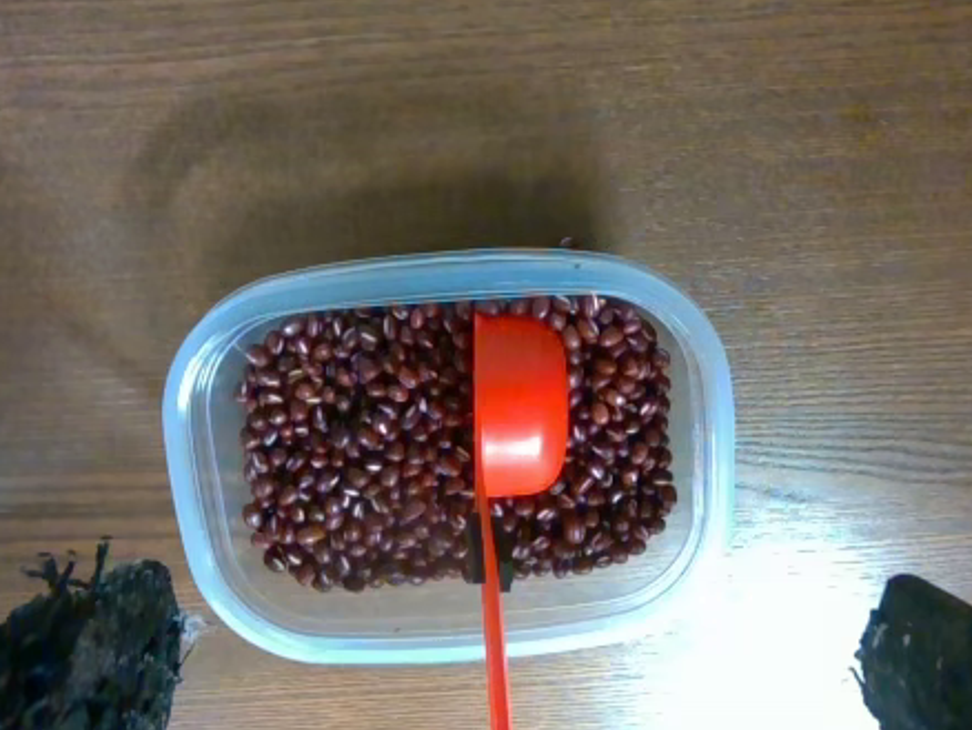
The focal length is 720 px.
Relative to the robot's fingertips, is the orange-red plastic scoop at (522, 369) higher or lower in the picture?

Higher

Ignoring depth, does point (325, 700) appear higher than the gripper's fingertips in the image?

No

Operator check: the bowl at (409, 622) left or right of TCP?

Left

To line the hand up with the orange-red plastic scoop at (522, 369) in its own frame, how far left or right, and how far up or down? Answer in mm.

Left by 4 mm and down by 22 mm

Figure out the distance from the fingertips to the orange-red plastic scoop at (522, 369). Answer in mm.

~117 mm

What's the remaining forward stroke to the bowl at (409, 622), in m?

~0.10 m

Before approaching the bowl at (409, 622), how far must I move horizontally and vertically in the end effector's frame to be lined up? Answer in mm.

Left by 40 mm and down by 104 mm

